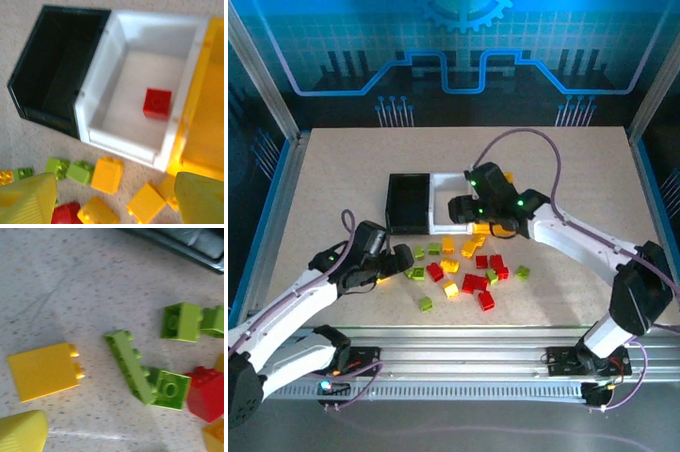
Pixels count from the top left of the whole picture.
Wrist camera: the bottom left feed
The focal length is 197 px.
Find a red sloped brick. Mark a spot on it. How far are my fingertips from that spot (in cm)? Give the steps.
Where the fingertips would meet: pixel (135, 420), depth: about 9.3 cm
Red sloped brick: pixel (209, 392), depth: about 17.7 cm
Ahead = object depth - fingertip depth = 17.7 - 9.3 = 8.4 cm
Right of the fingertips: about 6.8 cm
Down from the fingertips: about 0.5 cm
Straight-line distance = sqrt(ahead^2 + right^2 + down^2) = sqrt(8.4^2 + 6.8^2 + 0.5^2) = 10.8 cm
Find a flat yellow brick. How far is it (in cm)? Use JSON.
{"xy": [45, 370], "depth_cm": 13.0}
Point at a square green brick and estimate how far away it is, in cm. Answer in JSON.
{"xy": [170, 388], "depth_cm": 17.9}
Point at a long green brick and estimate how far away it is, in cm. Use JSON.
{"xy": [130, 366], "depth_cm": 15.0}
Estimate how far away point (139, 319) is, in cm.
18.3
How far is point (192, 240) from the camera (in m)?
0.156
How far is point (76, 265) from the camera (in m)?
0.161
